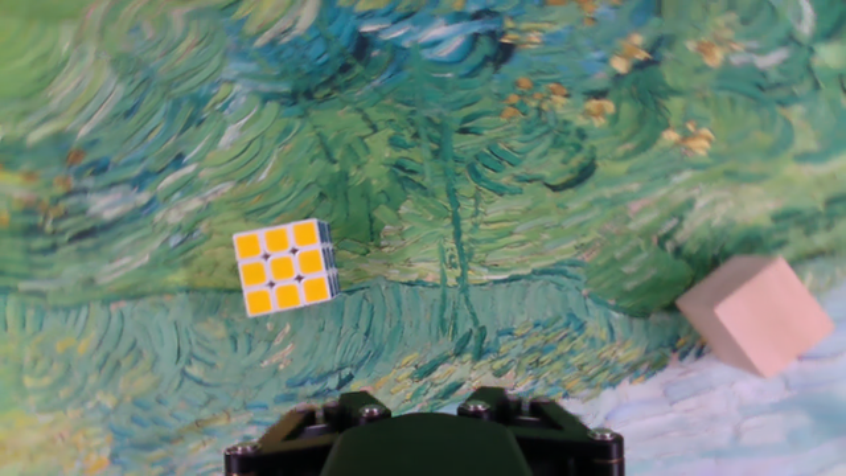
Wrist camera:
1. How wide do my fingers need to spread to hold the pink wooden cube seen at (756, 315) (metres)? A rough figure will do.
about 0.08 m
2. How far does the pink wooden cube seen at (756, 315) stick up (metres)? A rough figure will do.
about 0.06 m
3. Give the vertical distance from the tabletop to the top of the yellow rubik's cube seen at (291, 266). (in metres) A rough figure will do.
about 0.05 m
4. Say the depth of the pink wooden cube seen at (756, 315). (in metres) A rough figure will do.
about 0.39 m
